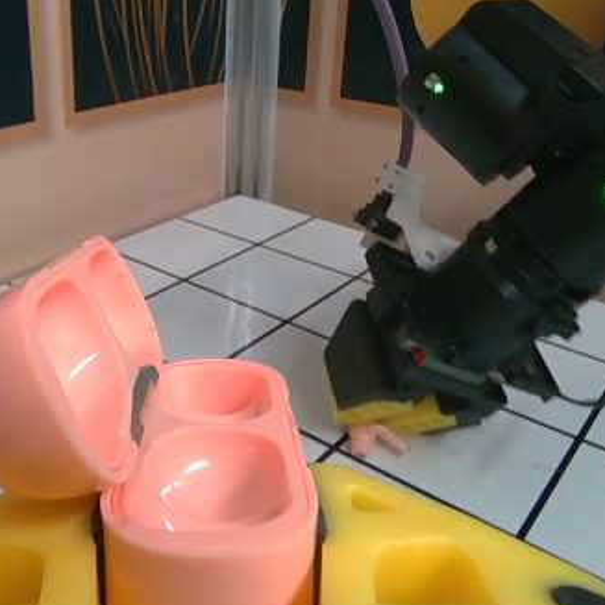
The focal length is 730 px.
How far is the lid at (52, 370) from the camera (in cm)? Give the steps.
Actual size: about 2.0 cm
Opposite edges: (6, 292), (118, 481)
Size in pixels = sqrt((118 - 6)^2 + (481 - 292)^2) = 220 px
Depth = focal length * actual size / size in pixels = 730 * 2.0 / 220 = 6.6 cm
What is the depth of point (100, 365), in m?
0.079
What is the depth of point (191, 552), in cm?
6.2
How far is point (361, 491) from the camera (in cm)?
7.8
